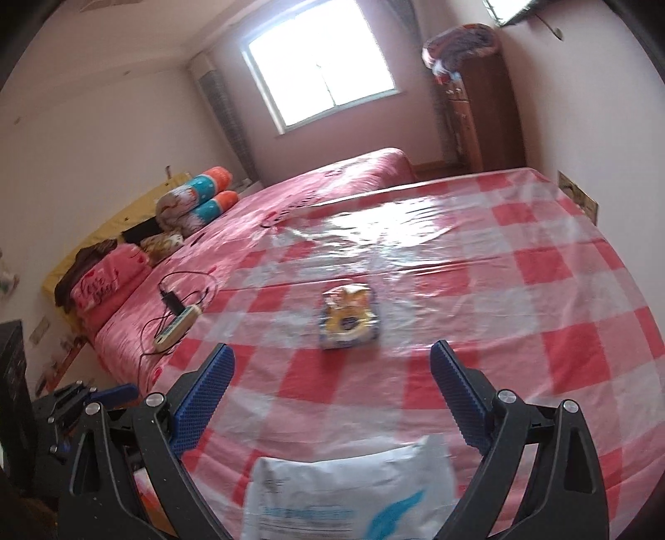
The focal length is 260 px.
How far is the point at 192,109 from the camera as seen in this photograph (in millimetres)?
2318

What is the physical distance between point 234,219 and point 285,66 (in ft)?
6.964

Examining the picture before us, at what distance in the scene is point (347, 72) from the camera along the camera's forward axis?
2031 millimetres

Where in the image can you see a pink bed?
[249,224]

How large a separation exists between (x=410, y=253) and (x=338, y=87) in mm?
2711

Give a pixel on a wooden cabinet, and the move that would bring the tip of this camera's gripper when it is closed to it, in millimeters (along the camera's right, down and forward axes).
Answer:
(478, 112), offset (805, -949, 922)

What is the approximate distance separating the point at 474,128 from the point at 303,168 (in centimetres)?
205.5

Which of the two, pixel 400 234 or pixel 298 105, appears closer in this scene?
pixel 400 234

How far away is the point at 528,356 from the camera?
14.4 cm

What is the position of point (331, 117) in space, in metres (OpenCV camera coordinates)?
(-0.034, -1.666, 2.341)

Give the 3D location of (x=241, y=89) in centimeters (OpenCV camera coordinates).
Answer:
(-112.3, -222.7, 233.3)

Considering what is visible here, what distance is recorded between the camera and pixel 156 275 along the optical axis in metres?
1.325

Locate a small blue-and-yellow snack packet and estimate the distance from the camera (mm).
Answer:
(350, 318), 241 mm

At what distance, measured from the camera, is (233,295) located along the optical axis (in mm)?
397

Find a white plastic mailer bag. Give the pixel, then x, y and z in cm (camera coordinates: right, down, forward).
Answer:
(353,494), at (1.1, 12.4, 10.5)

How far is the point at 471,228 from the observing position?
0.961ft

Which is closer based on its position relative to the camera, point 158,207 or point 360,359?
point 360,359

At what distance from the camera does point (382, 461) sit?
0.391 feet

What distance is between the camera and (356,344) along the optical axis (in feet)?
0.746

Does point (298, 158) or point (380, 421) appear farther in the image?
point (298, 158)

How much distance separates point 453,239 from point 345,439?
0.826 feet

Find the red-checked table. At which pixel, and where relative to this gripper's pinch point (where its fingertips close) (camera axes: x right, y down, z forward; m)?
(540, 312), offset (0.174, -0.005, 0.035)
